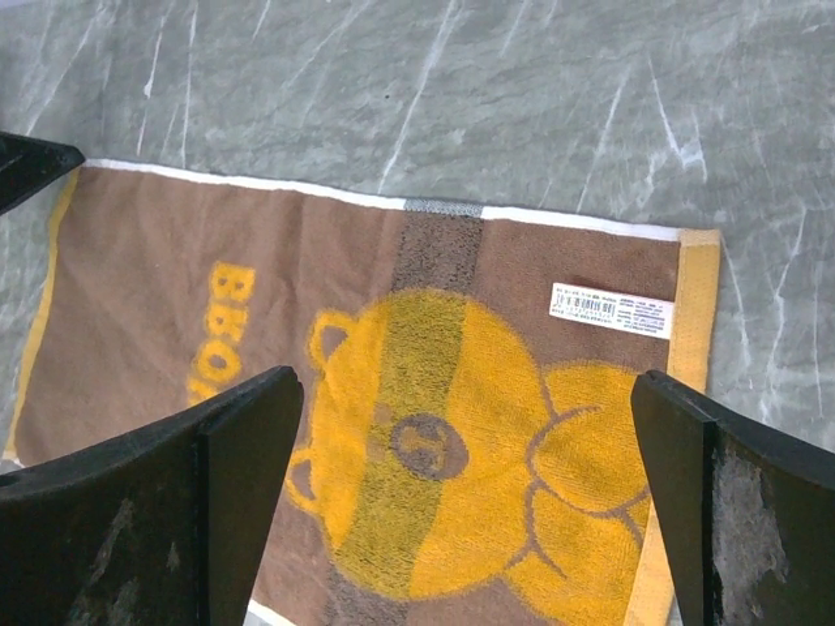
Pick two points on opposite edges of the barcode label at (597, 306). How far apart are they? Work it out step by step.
True span ~ 5.5 cm
Edges: (552, 298), (671, 321)
Span in pixels = sqrt((671 - 552)**2 + (321 - 298)**2) = 121 px
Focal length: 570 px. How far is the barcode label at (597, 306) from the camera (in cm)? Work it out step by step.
Distance from the camera = focal length * true span / span in pixels = 570 * 5.5 / 121 = 25.9 cm
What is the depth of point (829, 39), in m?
0.230
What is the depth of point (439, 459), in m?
0.286
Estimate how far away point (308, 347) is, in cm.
33.0
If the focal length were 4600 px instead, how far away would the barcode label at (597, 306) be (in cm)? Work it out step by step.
Distance from the camera = focal length * true span / span in pixels = 4600 * 5.5 / 121 = 209.1 cm
